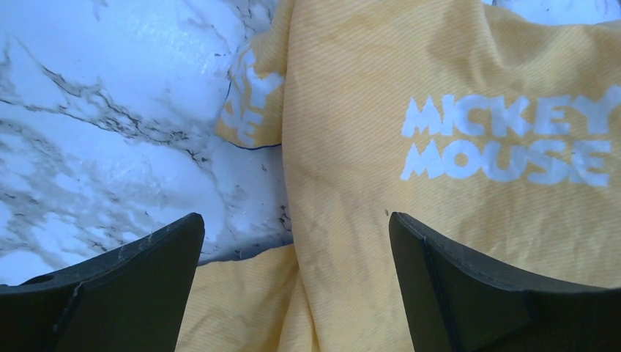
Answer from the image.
What is the depth value of the point at (x=205, y=146) in cm? Round it. Answer: 21cm
What's the distance to the point at (x=132, y=30) from the camera position in cm? Round it. Answer: 18cm
how far away is the point at (x=307, y=37) from the camera in this shot
(in cm) Round it. Answer: 16cm
How far does the camera sit from the point at (x=242, y=251) in cm? Round it. Answer: 24cm
Is the point at (x=123, y=218) farther from the camera than the point at (x=157, y=331), or is it the other way around? Answer: the point at (x=123, y=218)
How far does the point at (x=70, y=269) lie from the point of view of this shot in cm? Round it. Answer: 8cm
